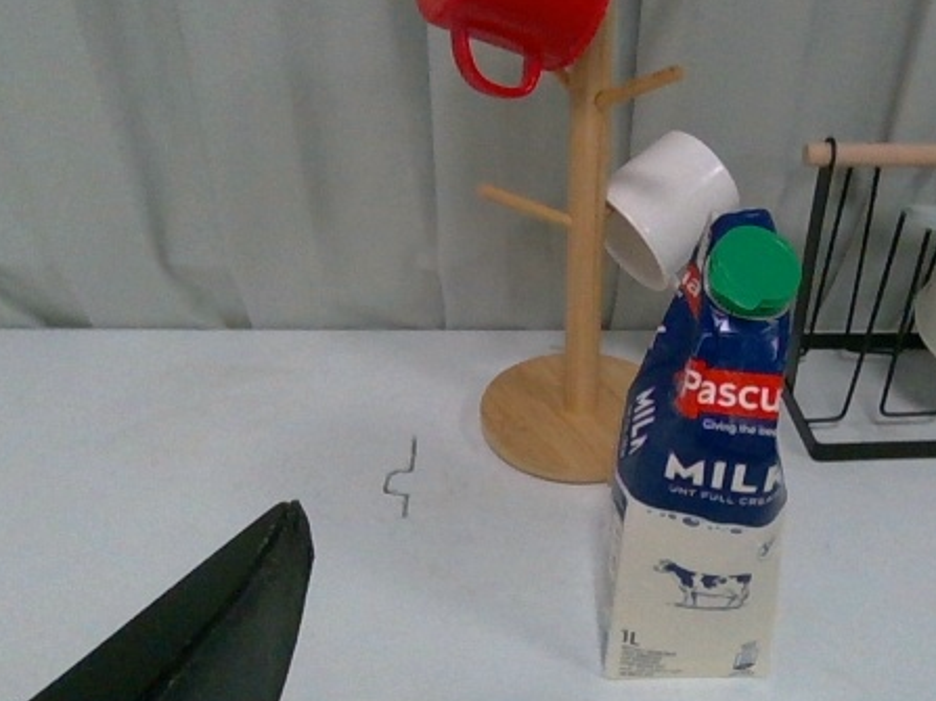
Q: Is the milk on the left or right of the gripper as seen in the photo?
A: right
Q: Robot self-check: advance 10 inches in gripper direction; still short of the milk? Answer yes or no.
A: no
